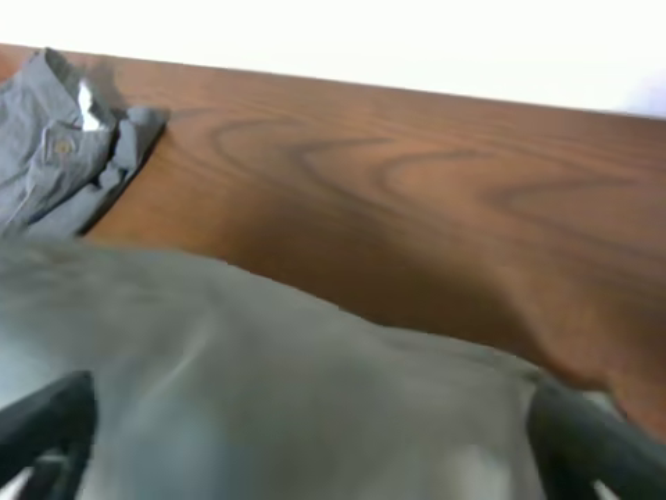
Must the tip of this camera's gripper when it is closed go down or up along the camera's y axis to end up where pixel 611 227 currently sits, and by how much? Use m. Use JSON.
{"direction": "up", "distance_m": 0.052}

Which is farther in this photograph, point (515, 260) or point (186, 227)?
point (186, 227)

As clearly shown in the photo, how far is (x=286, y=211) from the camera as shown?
42.8cm

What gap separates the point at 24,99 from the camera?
0.526m

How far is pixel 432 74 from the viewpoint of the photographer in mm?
432

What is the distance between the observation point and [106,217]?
1.604 ft

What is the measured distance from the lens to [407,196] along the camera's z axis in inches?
15.78

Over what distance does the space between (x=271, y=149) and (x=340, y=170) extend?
8.5cm

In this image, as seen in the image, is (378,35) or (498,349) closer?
(498,349)

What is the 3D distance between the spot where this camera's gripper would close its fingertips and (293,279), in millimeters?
301

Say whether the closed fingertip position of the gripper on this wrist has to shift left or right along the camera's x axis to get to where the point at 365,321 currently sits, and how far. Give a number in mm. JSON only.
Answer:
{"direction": "right", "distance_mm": 29}

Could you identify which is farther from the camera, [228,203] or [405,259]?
[228,203]

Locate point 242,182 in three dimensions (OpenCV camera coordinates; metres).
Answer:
(-0.094, -0.069, 0.459)

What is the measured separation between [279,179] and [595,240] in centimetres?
27.8

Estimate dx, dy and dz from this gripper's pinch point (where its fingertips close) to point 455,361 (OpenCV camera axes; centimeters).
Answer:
(8.9, 4.2, 21.9)

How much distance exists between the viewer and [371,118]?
452 millimetres

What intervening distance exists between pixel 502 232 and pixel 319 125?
0.700 ft

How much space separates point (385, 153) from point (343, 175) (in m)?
0.044

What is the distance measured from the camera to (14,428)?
0.068 metres

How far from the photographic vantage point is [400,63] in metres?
0.435

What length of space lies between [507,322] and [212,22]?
1.418 feet

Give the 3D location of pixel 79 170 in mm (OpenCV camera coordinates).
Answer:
(-275, -87, 474)

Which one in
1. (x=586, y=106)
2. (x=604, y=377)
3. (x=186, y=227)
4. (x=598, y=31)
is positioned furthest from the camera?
(x=186, y=227)

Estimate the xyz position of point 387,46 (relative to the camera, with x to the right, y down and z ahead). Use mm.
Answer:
(51, -191, 424)

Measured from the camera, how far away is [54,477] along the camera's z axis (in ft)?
0.264

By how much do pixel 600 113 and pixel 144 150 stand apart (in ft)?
1.497

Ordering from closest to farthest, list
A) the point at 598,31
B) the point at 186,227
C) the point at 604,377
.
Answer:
the point at 604,377 → the point at 598,31 → the point at 186,227
